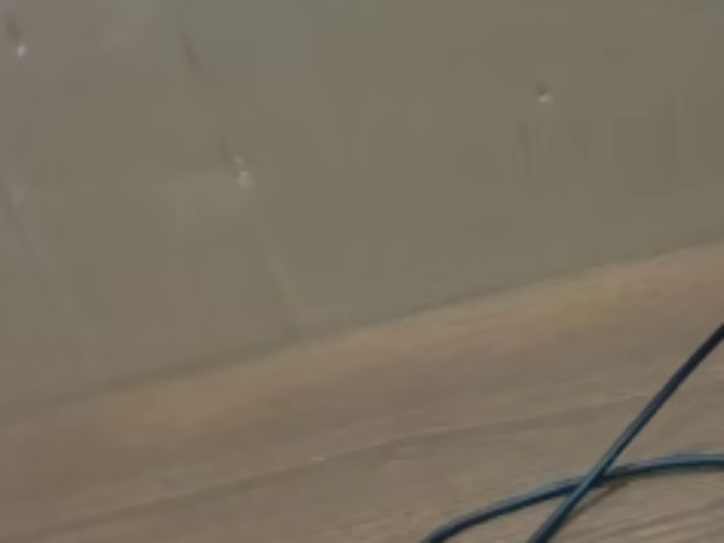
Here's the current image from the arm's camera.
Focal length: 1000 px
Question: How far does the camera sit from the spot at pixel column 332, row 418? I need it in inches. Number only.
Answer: 21.9

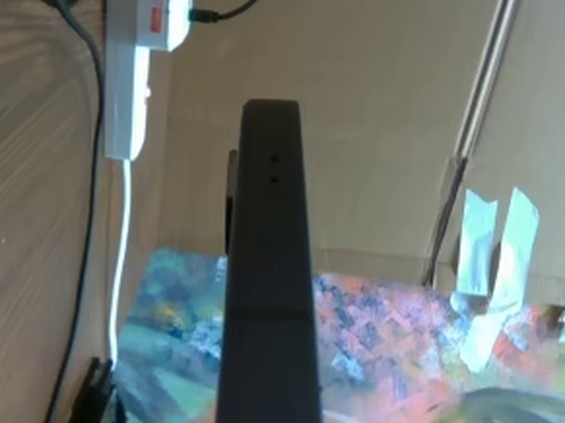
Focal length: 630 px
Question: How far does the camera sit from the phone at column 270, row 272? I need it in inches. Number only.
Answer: 3.5

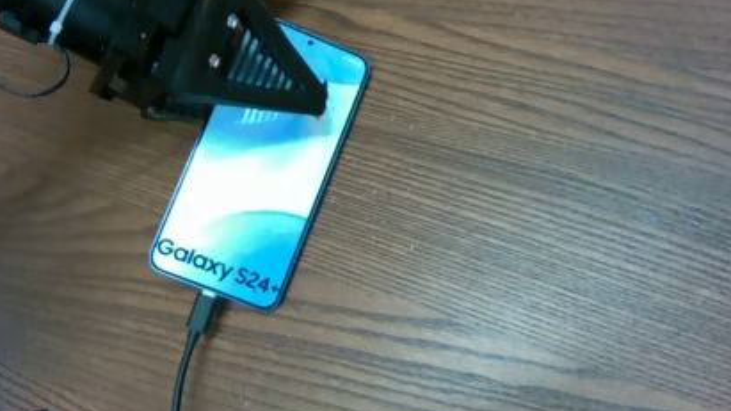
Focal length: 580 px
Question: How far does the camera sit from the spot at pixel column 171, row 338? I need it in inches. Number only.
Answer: 13.3

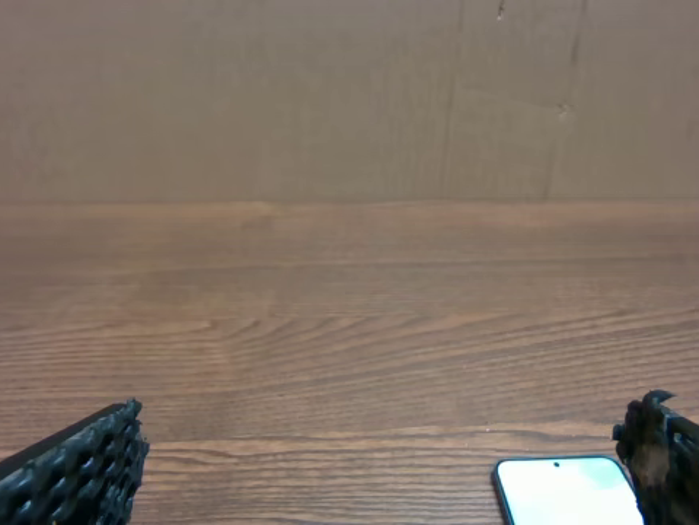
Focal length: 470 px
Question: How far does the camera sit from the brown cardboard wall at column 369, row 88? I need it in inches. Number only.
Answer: 22.1

